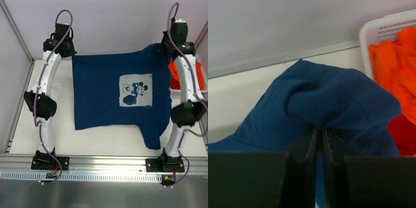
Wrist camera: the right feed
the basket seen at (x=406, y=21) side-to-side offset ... Right: 19.0 cm.
